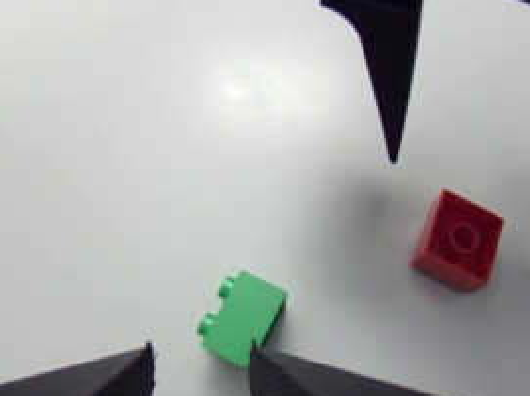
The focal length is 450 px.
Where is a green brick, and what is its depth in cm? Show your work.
Position in the image: (239, 328)
Edges: (221, 355), (261, 280)
Size in the image = √((261 − 221)² + (355 − 280)²) = 85 px
Actual size ≈ 3.1 cm
Depth = focal length × actual size ÷ size in the image = 450 × 3.1 ÷ 85 = 16.4 cm
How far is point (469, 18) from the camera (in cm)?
21.6
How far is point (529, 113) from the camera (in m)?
0.19
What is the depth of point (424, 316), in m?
0.17
